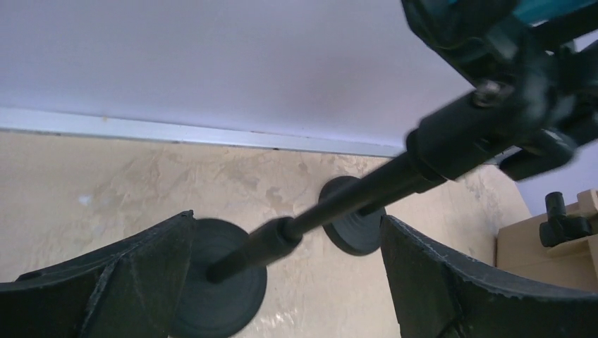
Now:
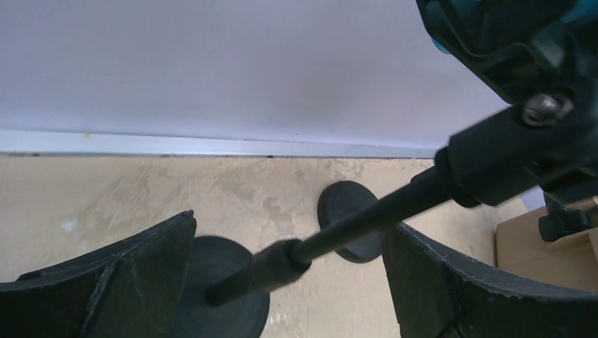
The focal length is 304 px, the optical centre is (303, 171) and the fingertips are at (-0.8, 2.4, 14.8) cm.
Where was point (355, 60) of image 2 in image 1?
[359, 58]
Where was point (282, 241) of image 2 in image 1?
[275, 219]
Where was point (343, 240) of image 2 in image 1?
[329, 214]
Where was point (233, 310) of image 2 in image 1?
[232, 288]
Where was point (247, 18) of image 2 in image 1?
[256, 15]
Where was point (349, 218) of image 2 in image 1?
[335, 195]
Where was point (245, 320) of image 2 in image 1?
[243, 297]
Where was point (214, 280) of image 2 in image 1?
[213, 259]
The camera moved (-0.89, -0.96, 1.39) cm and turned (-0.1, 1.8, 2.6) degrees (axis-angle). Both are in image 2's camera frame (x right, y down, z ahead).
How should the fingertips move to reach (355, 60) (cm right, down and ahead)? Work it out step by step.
In image 1: (359, 58)
Lens distortion: small
With the camera's turn undone = (359, 58) rotated by (0.1, -1.8, -2.6) degrees = (344, 56)
Shift in x = 344 − 355 = -11 px
Pixels from centre = 344 − 303 = 41 px
Depth = (focal length × move right − pixels from centre × move ahead) ÷ shift = (304 × (-0.89) − 41 × 1.39) ÷ (-11) = (-270.56 − 56.99) ÷ (-11) = -327.55 ÷ (-11) = 29.8 cm
Right of the camera = (x − centre x) × depth ÷ focal length = (355 − 303) × 29.8 ÷ 304 = 5.1 cm
Down from the camera = (y − centre y) × depth ÷ focal length = (60 − 171) × 29.8 ÷ 304 = -10.9 cm
Offset = (right, down, depth) − fingertips = (5.1, -10.9, 29.8) − (-0.8, 2.4, 14.8) = (5.9, -13.3, 15.0) cm
Would closing now pinch that exact spot? no
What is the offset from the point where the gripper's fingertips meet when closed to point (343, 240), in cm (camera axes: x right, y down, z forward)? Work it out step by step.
In image 1: (329, 214)
Lens distortion: small
With the camera's turn undone = (329, 214) rotated by (0.1, -1.8, -2.6) degrees = (321, 212)
Shift in y = 212 − 240 = -28 px
Pixels from centre = 212 − 171 = 41 px
Depth = (focal length × move down − pixels from centre × move ahead) ÷ shift = (304 × (-0.96) − 41 × 1.39) ÷ (-28) = (-291.84 − 56.99) ÷ (-28) = -348.83 ÷ (-28) = 12.5 cm
Right of the camera = (x − centre x) × depth ÷ focal length = (343 − 303) × 12.5 ÷ 304 = 1.6 cm
Down from the camera = (y − centre y) × depth ÷ focal length = (240 − 171) × 12.5 ÷ 304 = 2.8 cm
Offset = (right, down, depth) − fingertips = (1.6, 2.8, 12.5) − (-0.8, 2.4, 14.8) = (2.4, 0.4, -2.3) cm
Would closing now pinch that exact spot? maybe
